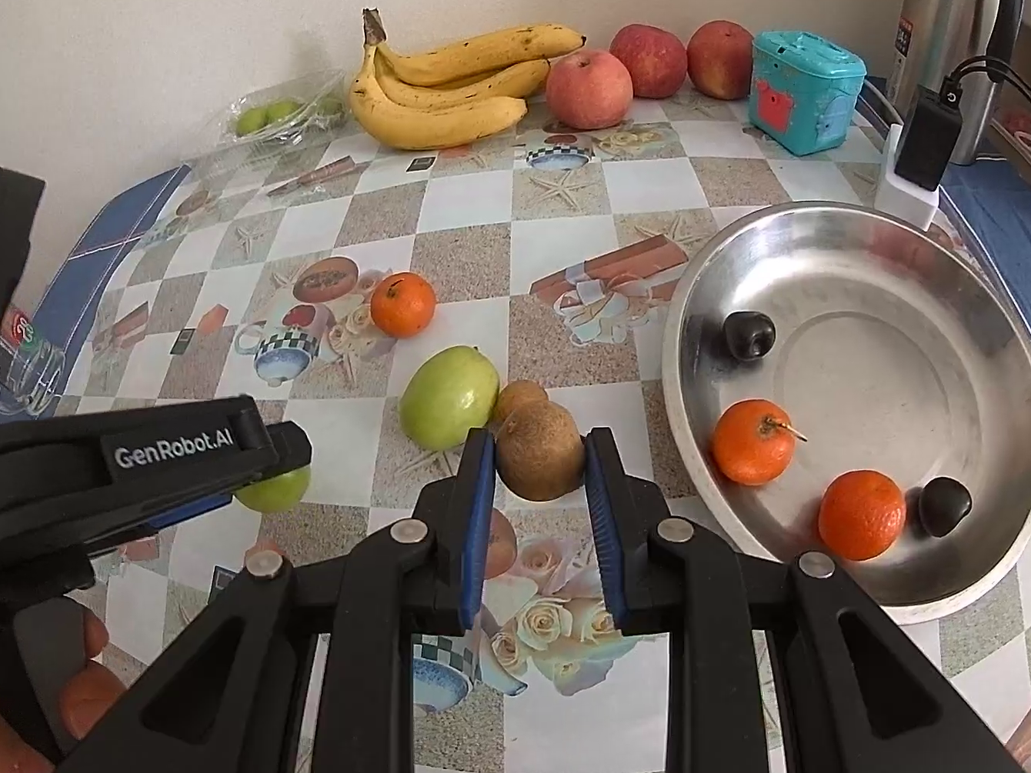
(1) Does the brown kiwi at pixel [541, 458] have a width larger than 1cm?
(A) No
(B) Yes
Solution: B
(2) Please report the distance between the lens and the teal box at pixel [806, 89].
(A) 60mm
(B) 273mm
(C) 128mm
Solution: B
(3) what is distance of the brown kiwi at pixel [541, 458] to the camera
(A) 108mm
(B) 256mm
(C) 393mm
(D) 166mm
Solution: A
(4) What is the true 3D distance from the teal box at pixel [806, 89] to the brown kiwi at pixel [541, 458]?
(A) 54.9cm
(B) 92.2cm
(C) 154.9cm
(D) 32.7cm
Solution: D
